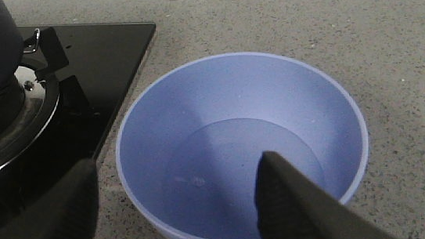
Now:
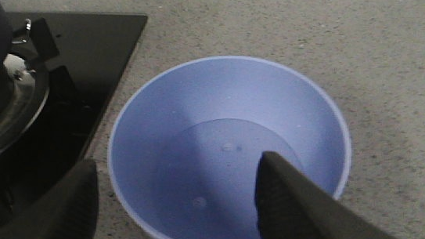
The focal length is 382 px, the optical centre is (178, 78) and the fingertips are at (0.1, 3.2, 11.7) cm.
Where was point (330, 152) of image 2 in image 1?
[348, 147]
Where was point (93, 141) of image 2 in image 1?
[104, 147]
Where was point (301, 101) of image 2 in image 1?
[315, 96]
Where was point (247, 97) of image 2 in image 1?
[259, 95]
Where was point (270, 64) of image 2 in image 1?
[281, 59]
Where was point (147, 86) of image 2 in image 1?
[153, 86]
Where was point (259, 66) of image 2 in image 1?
[269, 61]
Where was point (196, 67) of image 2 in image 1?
[203, 66]
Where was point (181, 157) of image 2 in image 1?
[193, 158]
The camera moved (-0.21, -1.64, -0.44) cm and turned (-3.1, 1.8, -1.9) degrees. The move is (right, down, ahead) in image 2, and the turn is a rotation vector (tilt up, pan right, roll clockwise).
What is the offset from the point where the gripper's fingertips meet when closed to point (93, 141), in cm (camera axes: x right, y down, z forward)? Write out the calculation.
Same point in image 1: (104, 147)
Lens distortion: small
With the camera's turn undone = (104, 147) rotated by (3.1, -1.8, 1.9) degrees = (90, 124)
Disparity in y = 124 - 141 = -17 px
Pixels from centre = 124 - 78 = 46 px
Depth = (focal length × move down - pixels from centre × move ahead) / disparity = (382 × (-1.64) - 46 × (-0.44)) / (-17) = (-626.48 - (-20.24)) / (-17) = -606.24 / (-17) = 35.7 cm
Right of the camera = (x - centre x) × depth / focal length = (93 - 178) × 35.7 / 382 = -7.9 cm
Down from the camera = (y - centre y) × depth / focal length = (141 - 78) × 35.7 / 382 = 5.9 cm
From the fingertips = (right, down, depth) - fingertips = (-7.9, 5.9, 35.7) - (0.1, 3.2, 11.7) = (-8.0, 2.7, 24.0) cm
Between the fingers? no
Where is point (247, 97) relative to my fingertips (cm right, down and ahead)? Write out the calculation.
Same point in image 1: (259, 95)
Lens distortion: small
With the camera's turn undone = (259, 95) rotated by (3.1, -1.8, 1.9) degrees = (246, 77)
Disparity in y = 77 - 97 = -20 px
Pixels from centre = 77 - 78 = -1 px
Depth = (focal length × move down - pixels from centre × move ahead) / disparity = (382 × (-1.64) - (-1) × (-0.44)) / (-20) = (-626.48 - 0.44) / (-20) = -626.92 / (-20) = 31.3 cm
Right of the camera = (x - centre x) × depth / focal length = (247 - 178) × 31.3 / 382 = 5.7 cm
Down from the camera = (y - centre y) × depth / focal length = (97 - 78) × 31.3 / 382 = 1.6 cm
From the fingertips = (right, down, depth) - fingertips = (5.7, 1.6, 31.3) - (0.1, 3.2, 11.7) = (5.6, -1.6, 19.6) cm
Between the fingers? no
